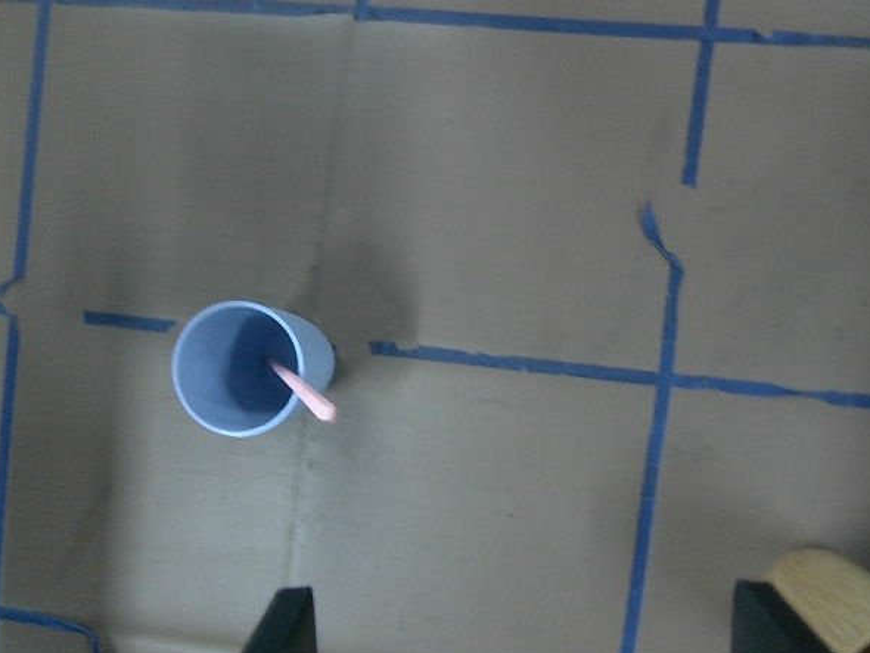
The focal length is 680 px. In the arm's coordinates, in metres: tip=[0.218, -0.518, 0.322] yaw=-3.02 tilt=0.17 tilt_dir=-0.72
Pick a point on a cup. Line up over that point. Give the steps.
Cup: at (238, 369)
Going straight down, the gripper lands at: (540, 450)
Error right in the picture ≈ -0.201 m
Error up in the picture ≈ 0.060 m
Picture right, in the arm's axes = (cos(yaw), sin(yaw)) = (cos(-3.02), sin(-3.02)) = (-0.993, -0.121)
Picture up, in the arm's axes = (-sin(yaw), cos(yaw)) = (0.121, -0.993)
Move = error right * picture right + error up * picture up = -0.201 * (-0.993, -0.121) + 0.060 * (0.121, -0.993) = (0.207, -0.035) m
New position = tip + move = (0.218, -0.518) + (0.207, -0.035) = (0.425, -0.553) m
Distance to move = sqrt(0.207^2 + (-0.035)^2) = 0.210 m
Already lined up (within 0.02 m)? 0.210 >= 0.02, so no
